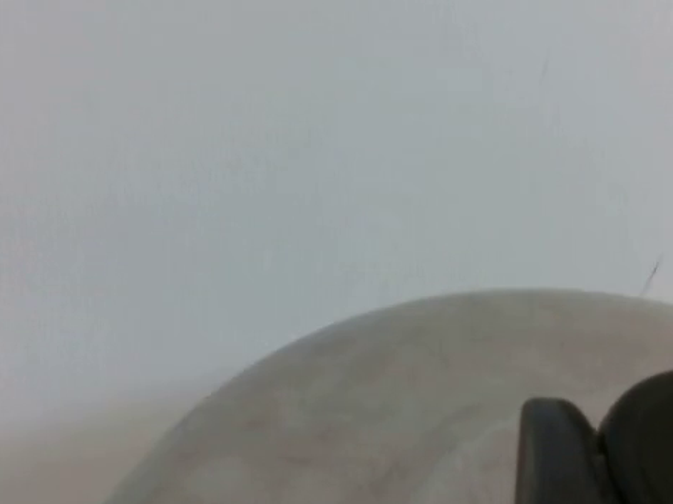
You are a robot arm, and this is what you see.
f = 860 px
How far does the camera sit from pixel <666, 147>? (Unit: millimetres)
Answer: About 398 millimeters.
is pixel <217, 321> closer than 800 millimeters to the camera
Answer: Yes.
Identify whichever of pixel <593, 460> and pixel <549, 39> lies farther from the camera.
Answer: Pixel <549, 39>.
